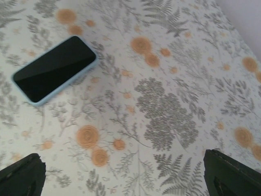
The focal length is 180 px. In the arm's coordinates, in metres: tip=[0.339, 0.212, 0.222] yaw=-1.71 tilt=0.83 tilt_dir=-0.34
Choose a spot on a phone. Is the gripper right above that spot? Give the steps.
Phone: at (55, 68)
Going straight down, the gripper lands at: (100, 164)
Gap right in the image ~ -0.091 m
Gap up in the image ~ 0.165 m
Image right, in the arm's axes = (cos(yaw), sin(yaw)) = (cos(-1.71), sin(-1.71)) = (-0.139, -0.990)
Image up, in the arm's axes = (-sin(yaw), cos(yaw)) = (0.990, -0.139)
Move = gap right * image right + gap up * image up = -0.091 * (-0.139, -0.990) + 0.165 * (0.990, -0.139) = (0.176, 0.067) m
Goal = tip + move = (0.339, 0.212) + (0.176, 0.067) = (0.515, 0.279) m
Length of the move = sqrt(0.176**2 + 0.067**2) = 0.188 m
Lined up (within 0.02 m)? 0.188 >= 0.02, so no
